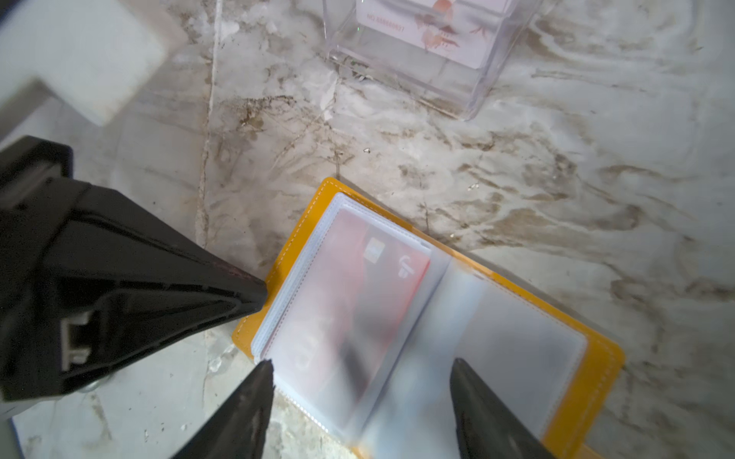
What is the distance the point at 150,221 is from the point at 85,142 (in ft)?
0.585

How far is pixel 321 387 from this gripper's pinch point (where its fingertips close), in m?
0.040

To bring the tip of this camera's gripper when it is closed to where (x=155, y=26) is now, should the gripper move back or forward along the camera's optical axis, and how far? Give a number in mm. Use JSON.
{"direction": "back", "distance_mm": 35}

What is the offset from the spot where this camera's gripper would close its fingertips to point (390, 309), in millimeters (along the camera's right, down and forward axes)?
(15, -13, 30)

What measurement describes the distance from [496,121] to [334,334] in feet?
0.454

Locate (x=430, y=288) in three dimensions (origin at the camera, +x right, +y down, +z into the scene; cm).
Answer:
(3.3, 2.8, 12.4)

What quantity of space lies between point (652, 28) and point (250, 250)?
0.825ft

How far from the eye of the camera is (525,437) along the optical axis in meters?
0.061

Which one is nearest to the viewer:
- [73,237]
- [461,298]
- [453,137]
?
[73,237]

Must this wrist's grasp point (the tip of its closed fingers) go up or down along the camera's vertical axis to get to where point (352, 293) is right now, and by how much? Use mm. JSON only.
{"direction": "up", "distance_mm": 19}

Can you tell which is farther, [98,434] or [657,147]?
[98,434]

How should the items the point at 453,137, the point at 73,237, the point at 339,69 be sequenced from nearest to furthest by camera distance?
the point at 73,237, the point at 453,137, the point at 339,69

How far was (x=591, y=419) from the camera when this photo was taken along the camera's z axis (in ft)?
0.343

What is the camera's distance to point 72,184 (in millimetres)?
97

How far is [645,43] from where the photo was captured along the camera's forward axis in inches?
5.37

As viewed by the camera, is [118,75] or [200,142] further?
[200,142]

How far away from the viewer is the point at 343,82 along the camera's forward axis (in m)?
0.169

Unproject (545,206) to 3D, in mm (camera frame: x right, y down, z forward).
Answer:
(93, -10, 131)

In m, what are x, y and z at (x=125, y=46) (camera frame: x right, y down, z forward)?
(-0.053, -0.038, 0.058)

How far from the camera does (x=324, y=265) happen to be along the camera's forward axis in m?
0.135

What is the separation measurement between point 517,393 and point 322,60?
0.681ft

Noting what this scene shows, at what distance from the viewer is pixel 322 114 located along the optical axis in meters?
0.168

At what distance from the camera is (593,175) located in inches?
5.08

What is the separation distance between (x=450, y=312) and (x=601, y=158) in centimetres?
10.6

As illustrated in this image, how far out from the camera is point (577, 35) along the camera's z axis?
0.144 meters

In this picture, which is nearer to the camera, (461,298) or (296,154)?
(461,298)
